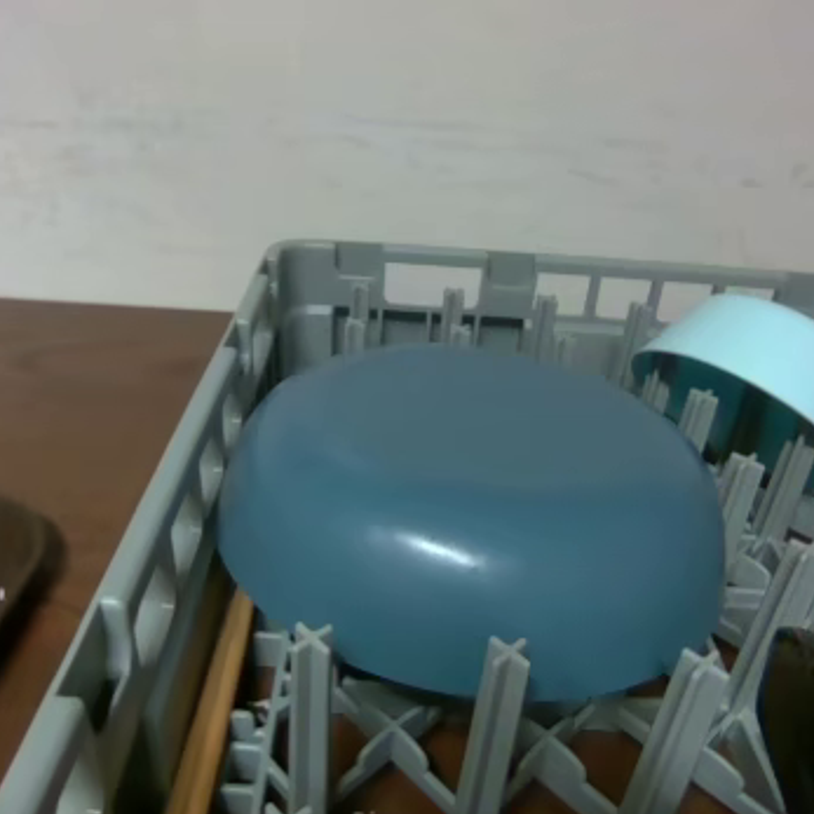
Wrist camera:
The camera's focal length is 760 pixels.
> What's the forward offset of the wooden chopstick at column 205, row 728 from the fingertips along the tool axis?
11.5 cm
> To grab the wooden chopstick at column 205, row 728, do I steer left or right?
Left
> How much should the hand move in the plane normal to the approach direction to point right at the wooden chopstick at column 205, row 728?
5.7 cm to the left, 12.8 cm down
